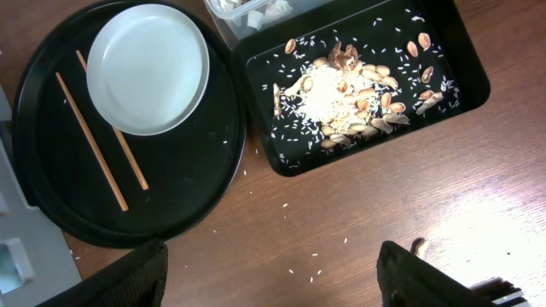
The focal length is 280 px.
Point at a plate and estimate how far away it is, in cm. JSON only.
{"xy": [148, 64], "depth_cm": 40.9}
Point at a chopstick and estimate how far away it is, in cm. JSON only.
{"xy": [118, 133], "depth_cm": 40.9}
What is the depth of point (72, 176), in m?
0.42
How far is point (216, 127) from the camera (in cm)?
39.2
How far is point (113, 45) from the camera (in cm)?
41.2
